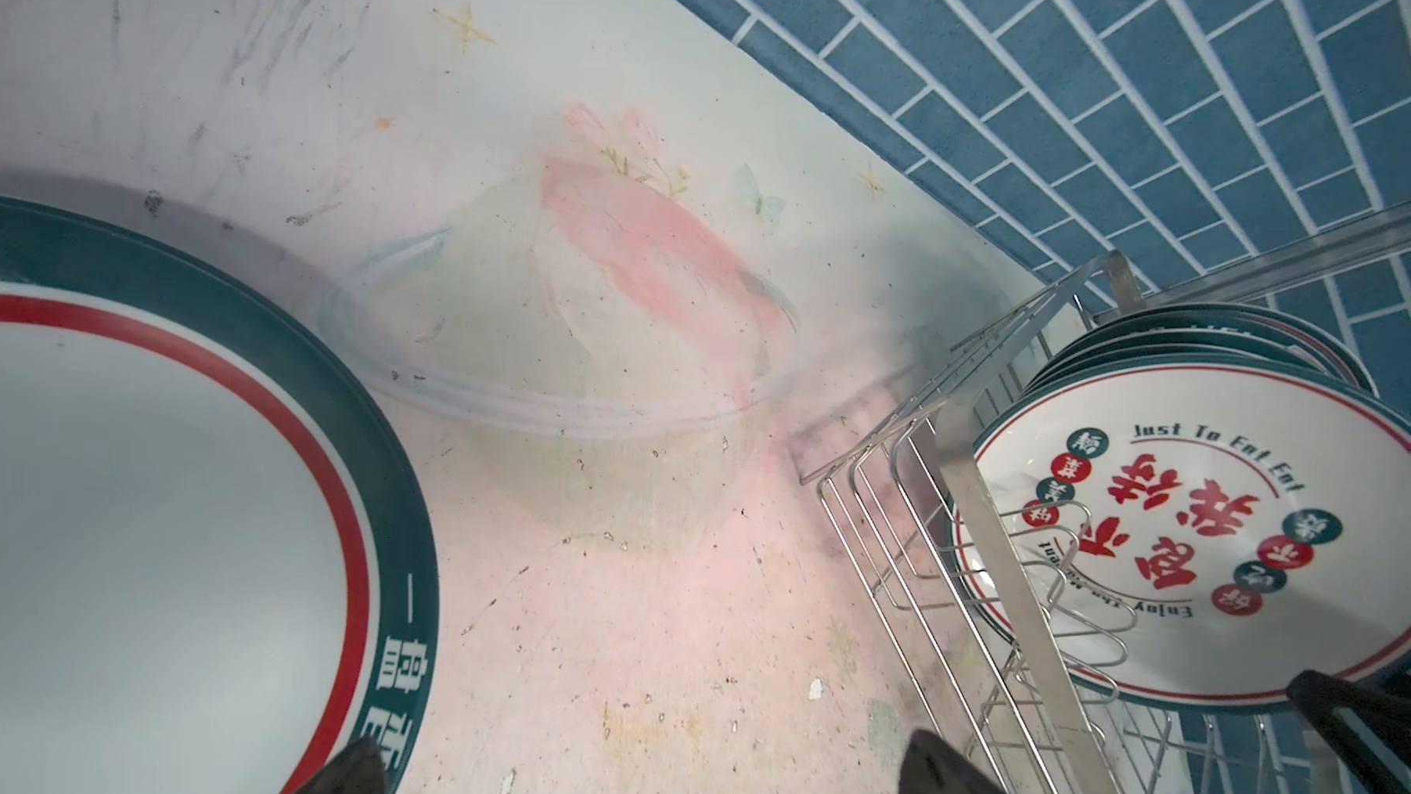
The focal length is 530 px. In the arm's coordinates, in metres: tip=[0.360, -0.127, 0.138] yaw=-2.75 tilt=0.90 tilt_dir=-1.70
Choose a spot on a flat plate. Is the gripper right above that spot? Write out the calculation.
Flat plate: at (113, 509)
Going straight down, the gripper lands at: (452, 685)
Gap right in the picture ≈ -0.102 m
Gap up in the picture ≈ 0.051 m
Picture right, in the arm's axes = (cos(yaw), sin(yaw)) = (cos(-2.75), sin(-2.75)) = (-0.924, -0.382)
Picture up, in the arm's axes = (-sin(yaw), cos(yaw)) = (0.382, -0.924)
Move = gap right * picture right + gap up * picture up = -0.102 * (-0.924, -0.382) + 0.051 * (0.382, -0.924) = (0.114, -0.008) m
Target = tip + move = (0.360, -0.127) + (0.114, -0.008) = (0.474, -0.135) m
Length of the move = sqrt(0.114^2 + (-0.008)^2) = 0.114 m
Lined up (within 0.02 m)? 0.114 >= 0.02, so no
